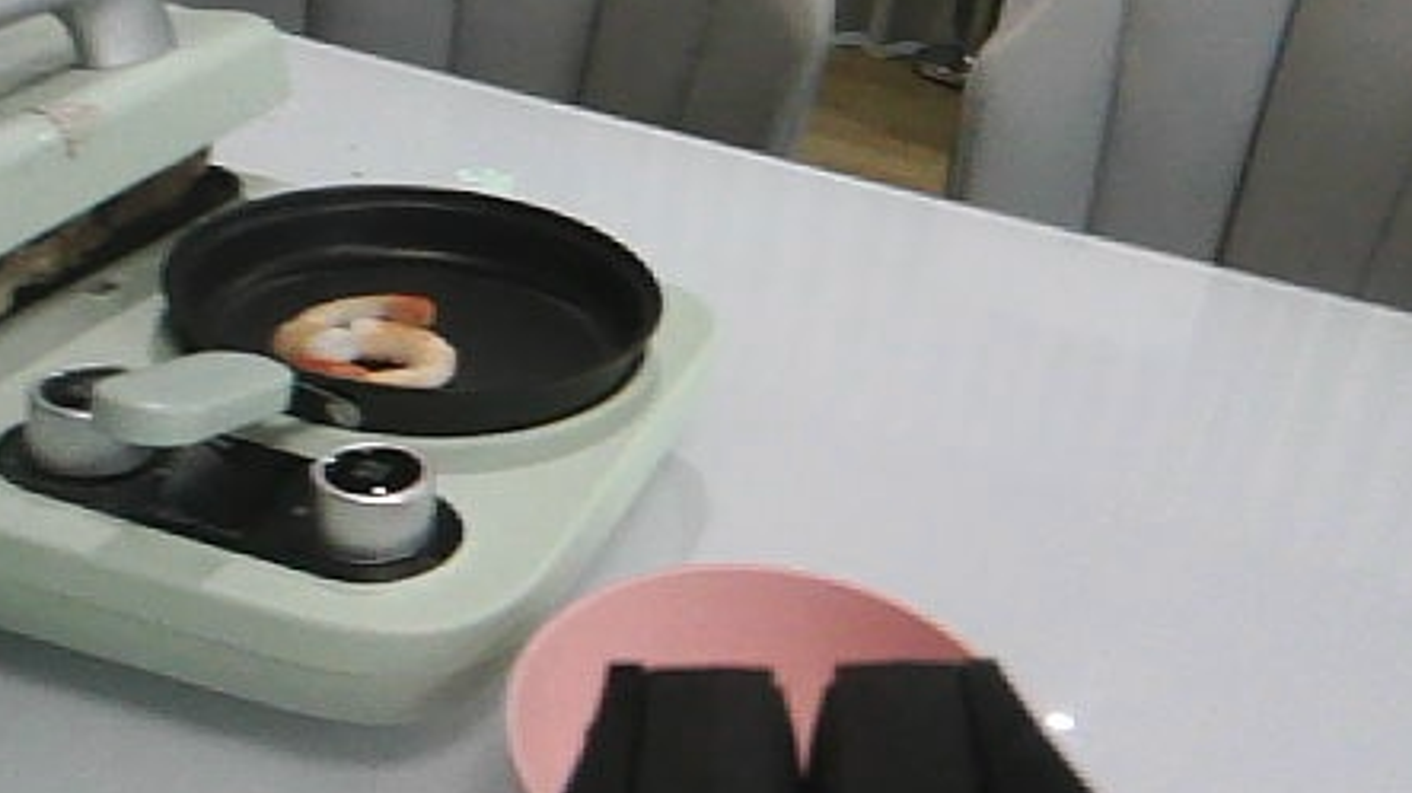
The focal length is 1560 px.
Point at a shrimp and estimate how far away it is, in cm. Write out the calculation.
Location: (371, 339)
Edges: (272, 340), (444, 340)
Size in pixels = 444 − 272 = 172 px
Actual size ≈ 5.5 cm
Distance = focal length × actual size / size in pixels = 1560 × 5.5 / 172 = 49.9 cm
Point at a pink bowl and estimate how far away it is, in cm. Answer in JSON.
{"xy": [801, 625], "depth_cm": 45.8}
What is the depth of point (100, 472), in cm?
42.9
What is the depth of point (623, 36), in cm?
140.9
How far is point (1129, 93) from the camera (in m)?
1.30
